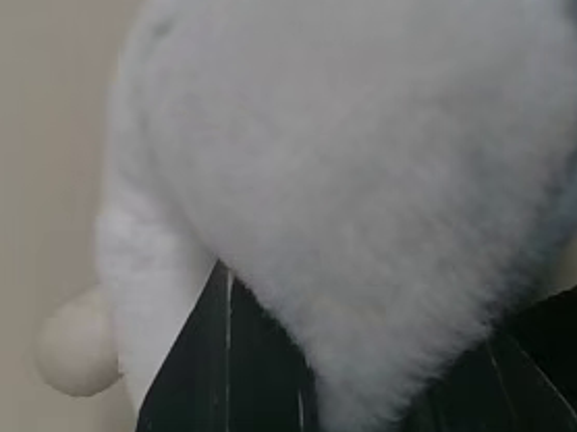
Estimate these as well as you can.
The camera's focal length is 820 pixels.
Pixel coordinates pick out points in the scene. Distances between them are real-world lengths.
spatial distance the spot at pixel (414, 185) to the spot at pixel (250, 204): 15 millimetres.
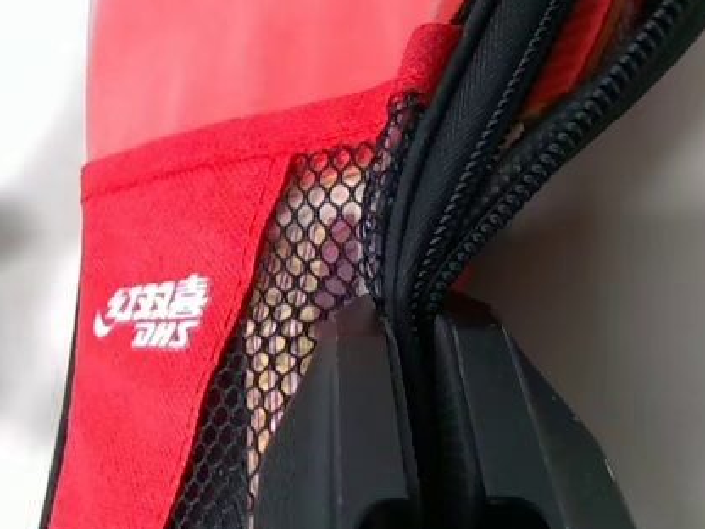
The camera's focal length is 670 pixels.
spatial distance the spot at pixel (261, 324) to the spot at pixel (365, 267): 29 millimetres.
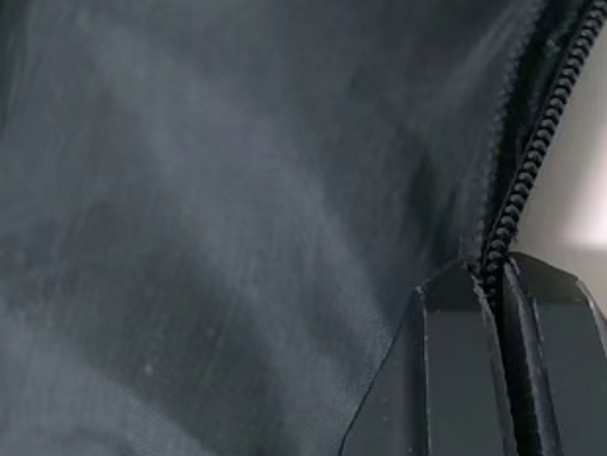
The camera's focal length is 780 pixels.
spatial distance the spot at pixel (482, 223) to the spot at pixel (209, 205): 44 millimetres.
